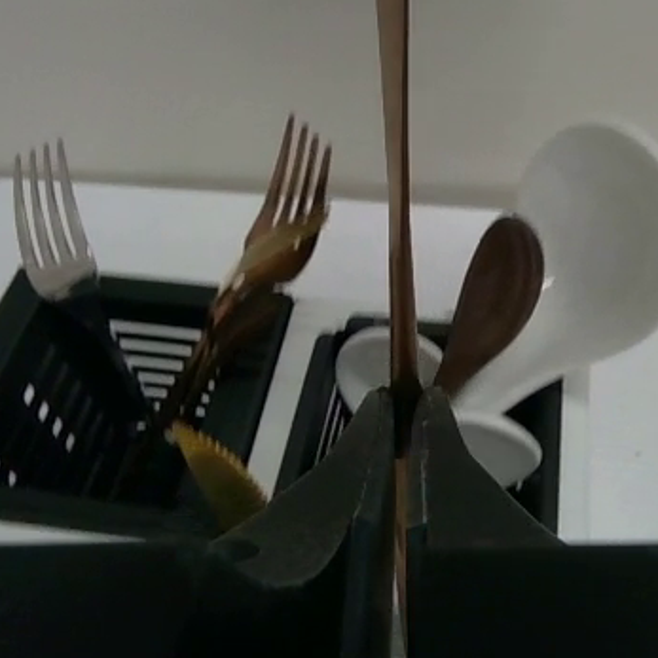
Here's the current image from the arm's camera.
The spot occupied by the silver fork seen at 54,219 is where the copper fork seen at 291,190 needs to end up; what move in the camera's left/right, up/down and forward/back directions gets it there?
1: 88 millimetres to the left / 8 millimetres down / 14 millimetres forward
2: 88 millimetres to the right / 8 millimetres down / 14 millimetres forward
1
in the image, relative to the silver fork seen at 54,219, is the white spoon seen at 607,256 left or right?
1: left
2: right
2
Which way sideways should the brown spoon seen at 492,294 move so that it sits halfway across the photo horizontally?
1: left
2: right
1
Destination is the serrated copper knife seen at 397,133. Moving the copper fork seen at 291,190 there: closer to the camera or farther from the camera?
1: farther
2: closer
2
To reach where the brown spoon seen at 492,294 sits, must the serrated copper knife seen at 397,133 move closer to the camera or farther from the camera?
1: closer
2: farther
2
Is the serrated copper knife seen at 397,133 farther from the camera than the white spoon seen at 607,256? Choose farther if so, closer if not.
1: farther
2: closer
2
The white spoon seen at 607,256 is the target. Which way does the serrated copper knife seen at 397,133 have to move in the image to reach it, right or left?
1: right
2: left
1
